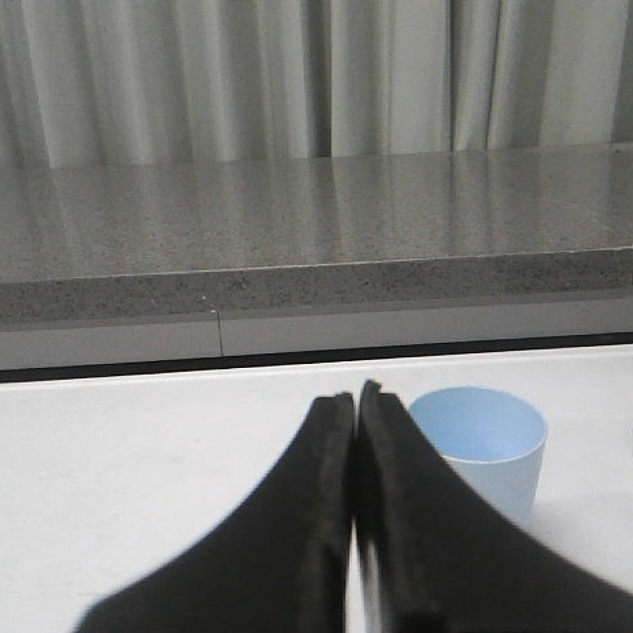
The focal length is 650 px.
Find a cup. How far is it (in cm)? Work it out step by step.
Pixel: (489, 434)
Opposite edges: (440, 389), (537, 480)
Size in the image = sqrt((537 - 440)^2 + (480 - 389)^2) = 133 px
Physical size: about 7.4 cm
Distance = focal length * physical size / size in the image = 650 * 7.4 / 133 = 36.2 cm
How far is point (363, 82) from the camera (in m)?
1.146
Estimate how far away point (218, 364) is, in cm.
60.4
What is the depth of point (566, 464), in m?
0.440
